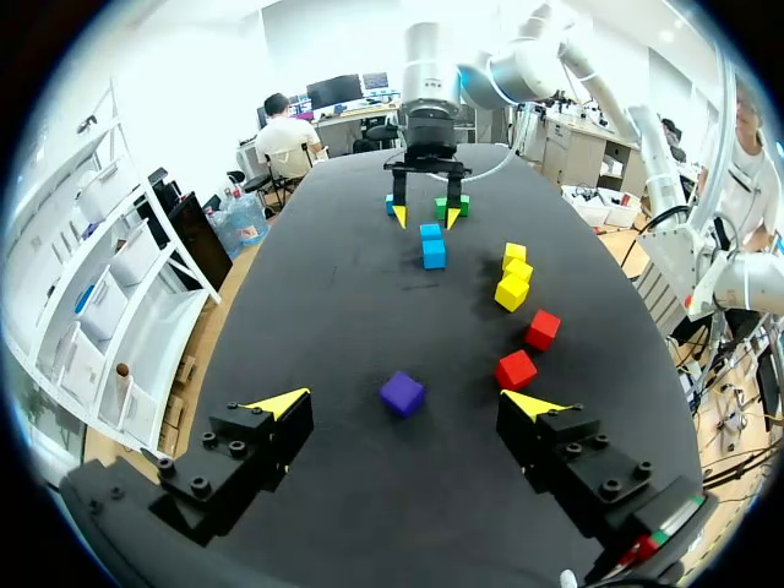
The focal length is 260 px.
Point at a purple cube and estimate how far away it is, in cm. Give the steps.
Position in the image: (402, 393)
Edge pixels: (390, 408), (415, 380)
Size in pixels = sqrt((415 - 390)**2 + (408 - 380)**2) = 38 px
Physical size ~ 3.4 cm
Distance = focal length * physical size / size in pixels = 260 * 3.4 / 38 = 23.3 cm
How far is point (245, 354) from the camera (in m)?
0.302
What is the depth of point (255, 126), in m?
2.283
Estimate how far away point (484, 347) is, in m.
0.282
